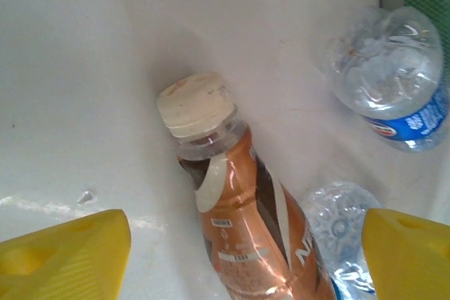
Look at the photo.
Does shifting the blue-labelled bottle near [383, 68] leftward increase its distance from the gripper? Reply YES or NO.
NO
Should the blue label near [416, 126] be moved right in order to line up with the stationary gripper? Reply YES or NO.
NO
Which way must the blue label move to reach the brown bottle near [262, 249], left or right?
left
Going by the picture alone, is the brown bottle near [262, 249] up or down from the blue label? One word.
down
